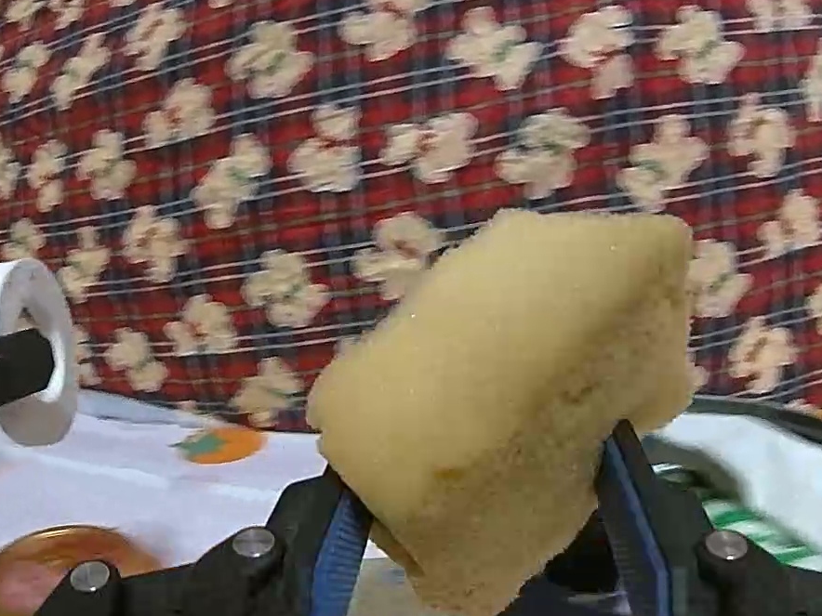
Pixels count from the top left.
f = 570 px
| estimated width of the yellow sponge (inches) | 1.9 |
